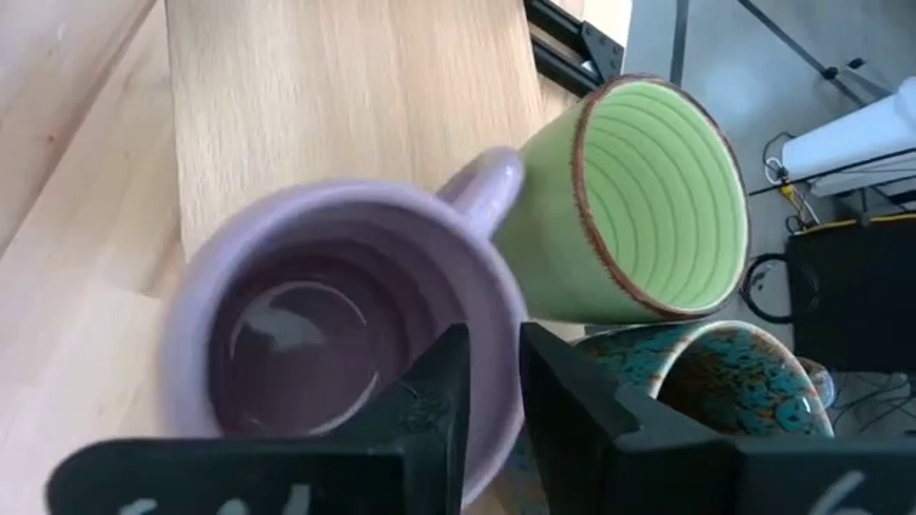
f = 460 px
Operator: Is the closest approach of the TCP's axis to the speckled mug at (716, 379) within 4.2 cm? Return a boolean.
Robot: False
Operator: Give the depth of the speckled mug at (716, 379) relative to the camera. (in centimeters) No need to be exact.
Robot: 18 cm.
